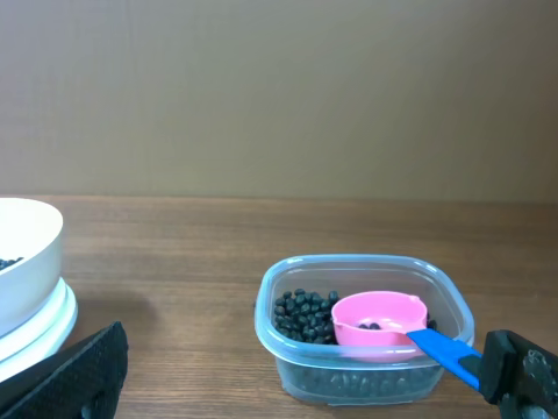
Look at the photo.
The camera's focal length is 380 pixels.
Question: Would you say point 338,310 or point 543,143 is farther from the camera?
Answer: point 543,143

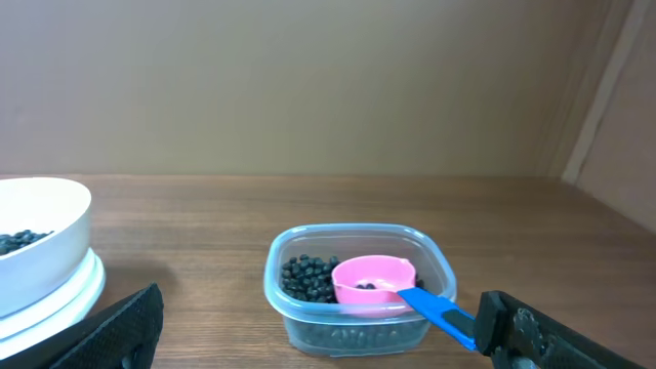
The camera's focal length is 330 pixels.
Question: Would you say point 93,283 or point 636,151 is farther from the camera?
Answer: point 636,151

